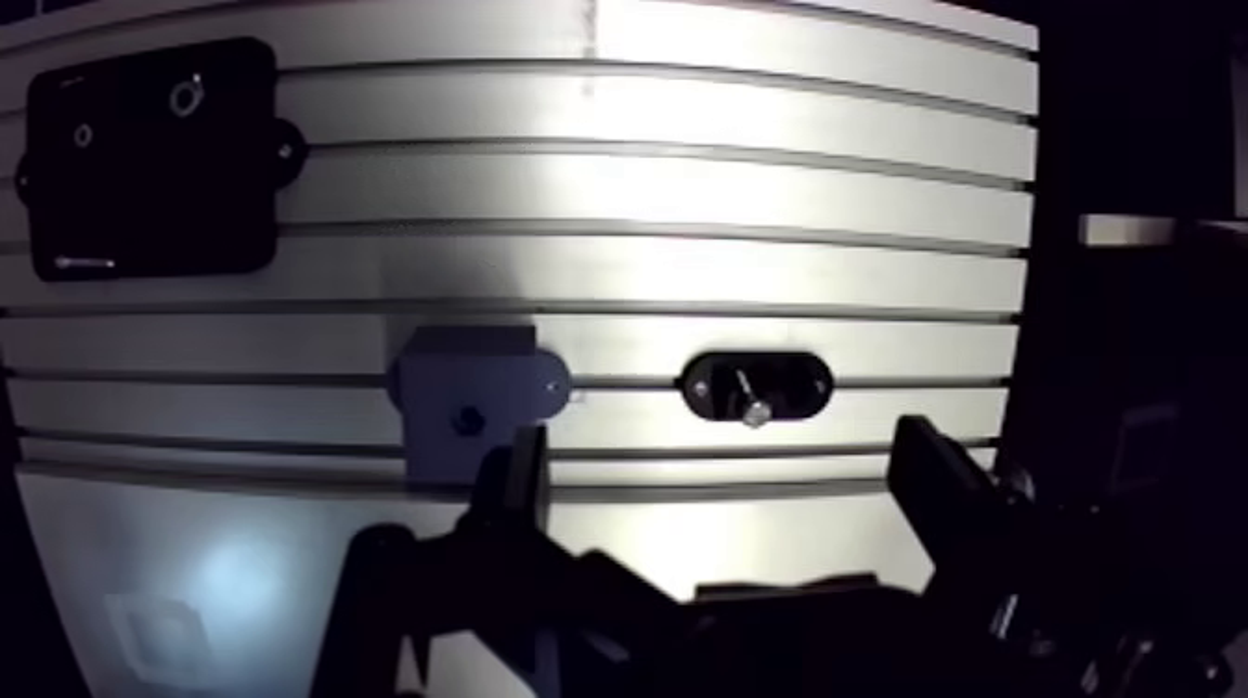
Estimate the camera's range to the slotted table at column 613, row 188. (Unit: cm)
42.9 centimetres
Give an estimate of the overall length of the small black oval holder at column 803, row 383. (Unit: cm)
10.3 centimetres
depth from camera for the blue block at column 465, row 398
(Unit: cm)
38.5 centimetres
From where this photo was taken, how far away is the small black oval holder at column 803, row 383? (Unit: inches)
17.4 inches
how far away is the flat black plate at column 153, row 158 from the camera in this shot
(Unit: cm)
39.1 centimetres
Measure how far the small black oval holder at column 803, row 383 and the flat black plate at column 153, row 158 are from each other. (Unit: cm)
45.2 centimetres
